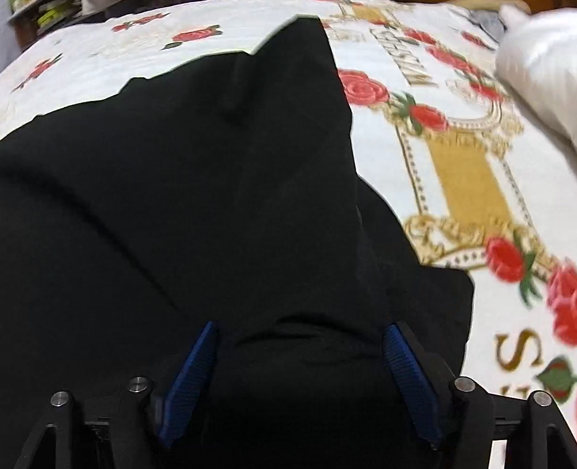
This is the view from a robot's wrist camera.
**Need depth of pixel column 502, row 314 from the camera.**
176 millimetres.

**Need depth of pixel column 174, row 45 from the camera.**
417 millimetres.

**Need depth of pixel column 81, row 79 from the camera.**
379 millimetres.

